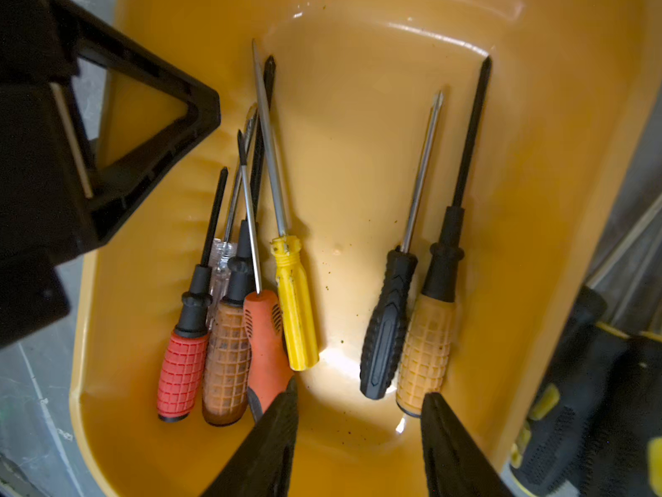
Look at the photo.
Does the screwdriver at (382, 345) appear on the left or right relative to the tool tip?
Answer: With the gripper as reference, the screwdriver at (382, 345) sits to the right.
